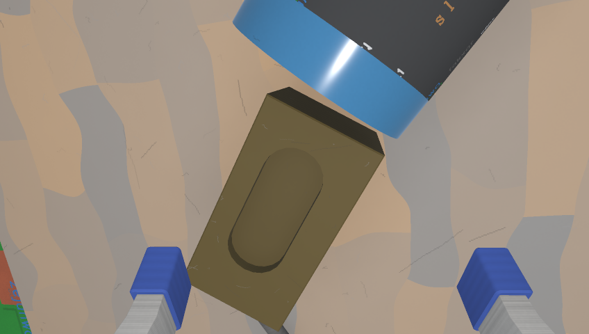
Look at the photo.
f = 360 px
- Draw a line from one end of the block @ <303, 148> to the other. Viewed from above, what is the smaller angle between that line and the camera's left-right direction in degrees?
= 64
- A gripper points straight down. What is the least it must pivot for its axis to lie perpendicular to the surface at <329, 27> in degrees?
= 8
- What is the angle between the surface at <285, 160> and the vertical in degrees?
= 90
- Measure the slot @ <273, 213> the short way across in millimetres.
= 22
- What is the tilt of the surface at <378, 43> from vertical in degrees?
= 77
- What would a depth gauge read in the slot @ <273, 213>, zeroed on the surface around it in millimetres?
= 5
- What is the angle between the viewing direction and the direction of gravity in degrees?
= 18
